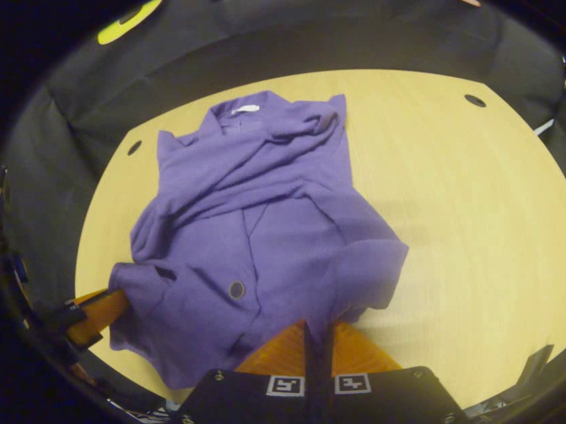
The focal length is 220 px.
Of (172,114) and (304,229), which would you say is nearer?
(304,229)

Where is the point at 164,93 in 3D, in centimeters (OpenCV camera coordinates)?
(-38.7, -42.0, 50.5)

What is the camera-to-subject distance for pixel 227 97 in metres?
0.487

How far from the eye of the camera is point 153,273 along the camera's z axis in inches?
8.88

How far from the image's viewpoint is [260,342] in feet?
0.564

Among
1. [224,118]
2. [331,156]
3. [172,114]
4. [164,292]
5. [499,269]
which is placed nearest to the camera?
[499,269]

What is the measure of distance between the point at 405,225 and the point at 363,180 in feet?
0.264

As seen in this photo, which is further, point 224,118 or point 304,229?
point 224,118

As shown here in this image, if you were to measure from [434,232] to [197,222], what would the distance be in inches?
10.98

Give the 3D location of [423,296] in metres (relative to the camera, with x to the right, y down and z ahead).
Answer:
(0.133, 0.093, 0.162)

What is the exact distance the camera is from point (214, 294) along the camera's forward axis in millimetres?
201

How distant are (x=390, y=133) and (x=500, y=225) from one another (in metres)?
0.214

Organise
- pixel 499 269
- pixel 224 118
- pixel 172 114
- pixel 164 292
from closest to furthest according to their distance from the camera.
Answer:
1. pixel 499 269
2. pixel 164 292
3. pixel 224 118
4. pixel 172 114

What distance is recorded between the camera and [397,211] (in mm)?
214

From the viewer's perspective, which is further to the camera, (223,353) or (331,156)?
(331,156)

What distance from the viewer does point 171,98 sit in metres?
0.527

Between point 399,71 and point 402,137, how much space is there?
31.6 centimetres

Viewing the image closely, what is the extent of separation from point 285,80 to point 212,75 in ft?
0.681

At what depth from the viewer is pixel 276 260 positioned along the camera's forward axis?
0.712 feet

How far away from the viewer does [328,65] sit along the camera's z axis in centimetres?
41.4

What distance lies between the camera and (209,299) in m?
0.199

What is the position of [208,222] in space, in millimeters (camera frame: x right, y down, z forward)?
(-93, 13, 257)

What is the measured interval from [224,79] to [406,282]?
2.114 ft
